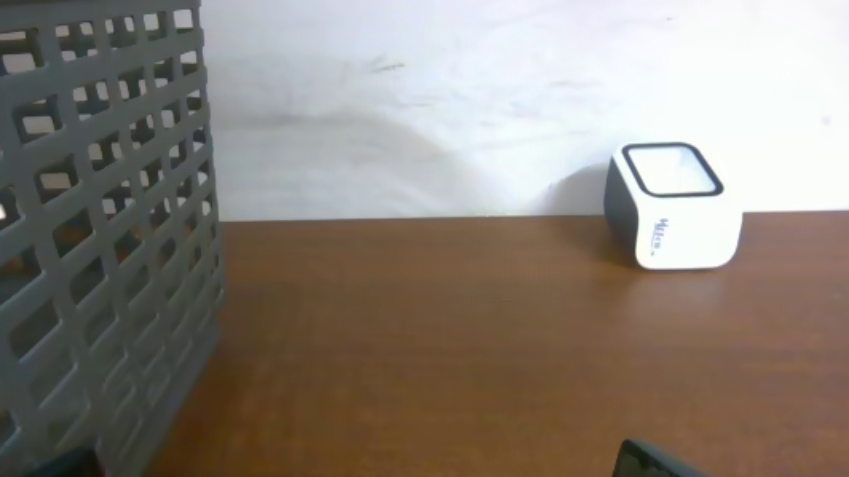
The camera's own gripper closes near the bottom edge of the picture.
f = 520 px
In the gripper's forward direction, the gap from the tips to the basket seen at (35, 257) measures 108 millimeters.
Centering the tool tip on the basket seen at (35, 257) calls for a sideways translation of 122 millimeters to the left.
